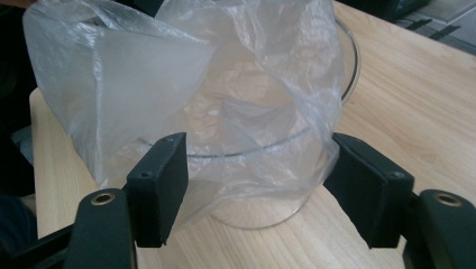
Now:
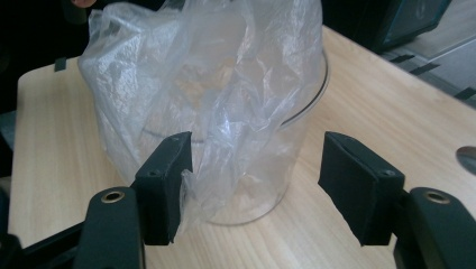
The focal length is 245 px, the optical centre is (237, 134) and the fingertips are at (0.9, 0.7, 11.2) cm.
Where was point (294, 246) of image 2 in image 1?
[333, 245]
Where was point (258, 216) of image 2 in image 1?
[289, 216]
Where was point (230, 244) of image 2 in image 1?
[264, 249]
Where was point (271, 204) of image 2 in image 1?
[300, 202]
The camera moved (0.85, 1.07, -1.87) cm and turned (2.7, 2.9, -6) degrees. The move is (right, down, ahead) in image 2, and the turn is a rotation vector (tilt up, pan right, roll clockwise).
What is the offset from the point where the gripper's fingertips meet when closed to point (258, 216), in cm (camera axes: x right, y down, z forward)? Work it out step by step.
Match in image 1: (289, 216)
Lens distortion: small
Without the rotation = (289, 216) rotated by (-2.7, -2.9, 6) degrees = (267, 233)
Disparity in y = 233 - 216 = 17 px
Pixels from centre = 233 - 134 = 99 px
Depth = (focal length * move down - pixels from centre * move ahead) / disparity = (245 * 1.07 - 99 * (-1.87)) / 17 = (262.15 - (-185.13)) / 17 = 447.28 / 17 = 26.3 cm
Right of the camera = (x - centre x) * depth / focal length = (258 - 237) * 26.3 / 245 = 2.3 cm
Down from the camera = (y - centre y) * depth / focal length = (216 - 134) * 26.3 / 245 = 8.8 cm
Offset = (right, down, depth) - fingertips = (2.3, 8.8, 26.3) - (0.9, 0.7, 11.2) = (1.4, 8.1, 15.1) cm
Between the fingers? no
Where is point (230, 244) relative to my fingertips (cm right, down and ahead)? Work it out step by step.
Match in image 1: (264, 249)
Lens distortion: small
Without the rotation = (264, 249) rotated by (-2.7, -2.9, 6) degrees = (239, 265)
Disparity in y = 265 - 244 = 21 px
Pixels from centre = 265 - 134 = 131 px
Depth = (focal length * move down - pixels from centre * move ahead) / disparity = (245 * 1.07 - 131 * (-1.87)) / 21 = (262.15 - (-244.97)) / 21 = 507.12 / 21 = 24.1 cm
Right of the camera ≈ -0.7 cm
Down from the camera ≈ 11.0 cm
Offset = (right, down, depth) - fingertips = (-0.7, 11.0, 24.1) - (0.9, 0.7, 11.2) = (-1.6, 10.3, 12.9) cm
Between the fingers? no
